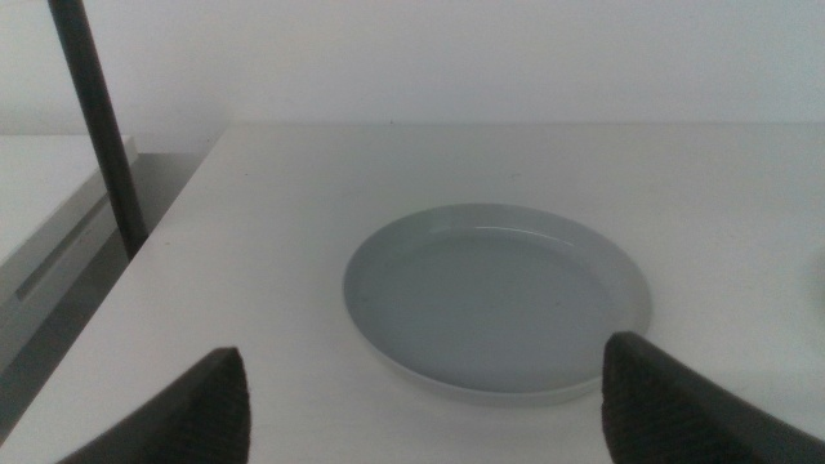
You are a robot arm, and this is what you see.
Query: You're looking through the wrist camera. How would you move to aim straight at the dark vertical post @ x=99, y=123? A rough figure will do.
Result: 21cm left / 0cm up
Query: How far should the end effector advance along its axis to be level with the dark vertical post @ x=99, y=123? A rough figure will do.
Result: 29cm
